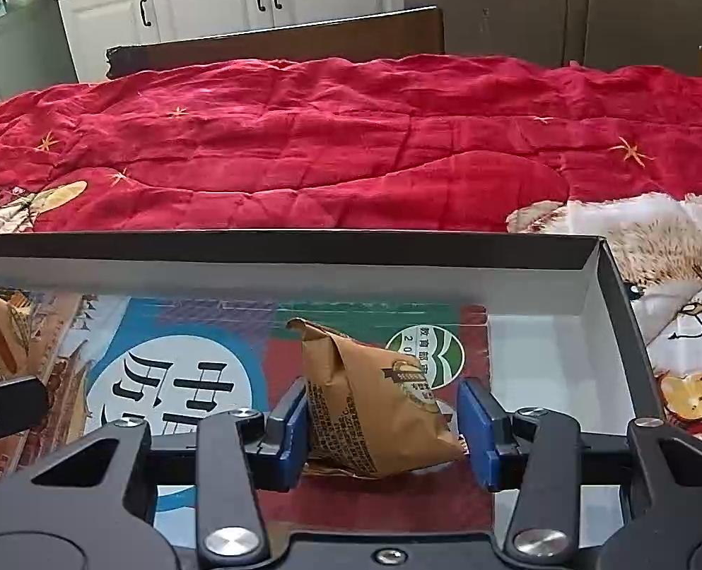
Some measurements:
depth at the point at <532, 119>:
34.6 centimetres
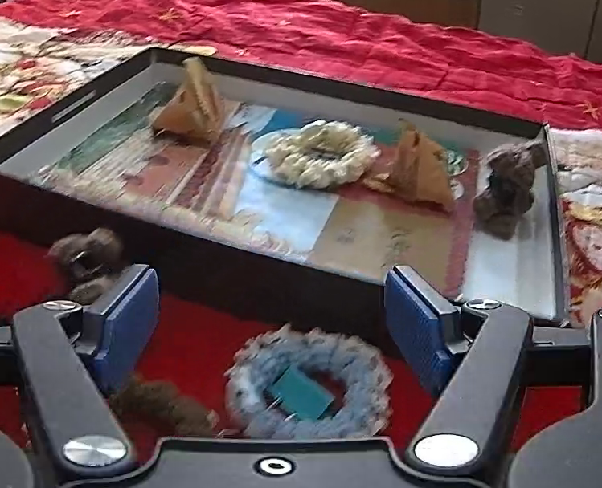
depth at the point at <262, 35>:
61.1 centimetres
